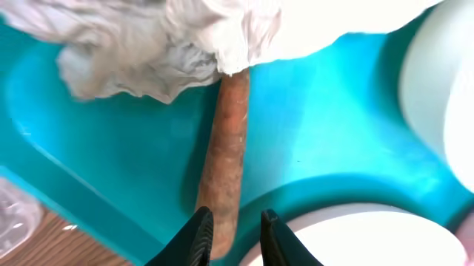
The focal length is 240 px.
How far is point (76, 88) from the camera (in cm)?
11.2
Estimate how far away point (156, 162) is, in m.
0.15
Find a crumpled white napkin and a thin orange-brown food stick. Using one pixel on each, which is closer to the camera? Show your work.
Crumpled white napkin: at (164, 44), depth ≈ 9.4 cm
Thin orange-brown food stick: at (226, 162), depth ≈ 12.7 cm
Compare the depths: 9.4 < 12.7
Closer: crumpled white napkin
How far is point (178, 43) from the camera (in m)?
0.09
